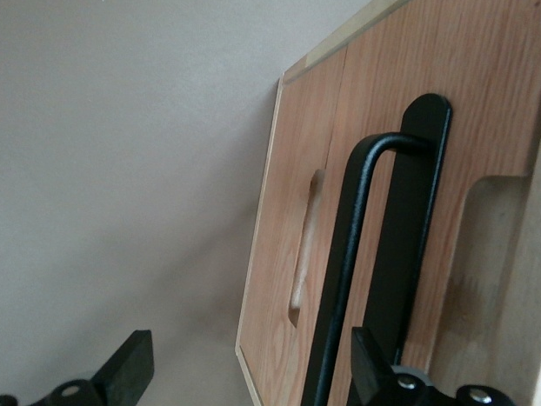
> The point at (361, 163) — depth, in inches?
Somewhere near 5.2 inches.
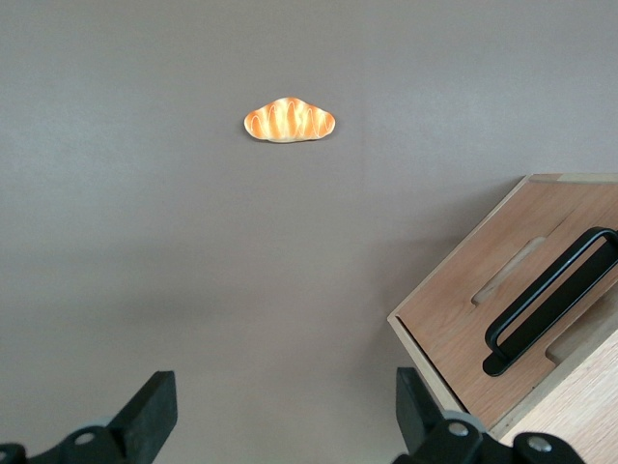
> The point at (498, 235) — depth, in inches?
Somewhere near 21.2 inches.
